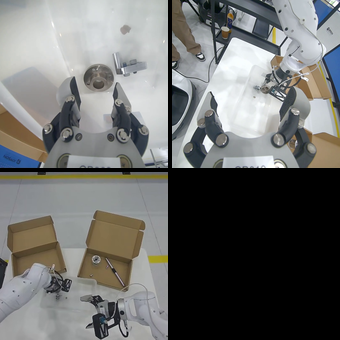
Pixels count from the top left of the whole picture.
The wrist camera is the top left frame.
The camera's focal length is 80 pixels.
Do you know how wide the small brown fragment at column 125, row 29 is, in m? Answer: 0.012
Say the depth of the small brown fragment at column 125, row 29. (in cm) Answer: 9.9
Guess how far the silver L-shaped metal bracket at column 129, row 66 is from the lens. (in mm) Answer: 111
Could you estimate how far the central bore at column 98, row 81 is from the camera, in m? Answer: 0.135
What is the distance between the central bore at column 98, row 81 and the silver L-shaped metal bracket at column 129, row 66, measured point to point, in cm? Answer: 5.4
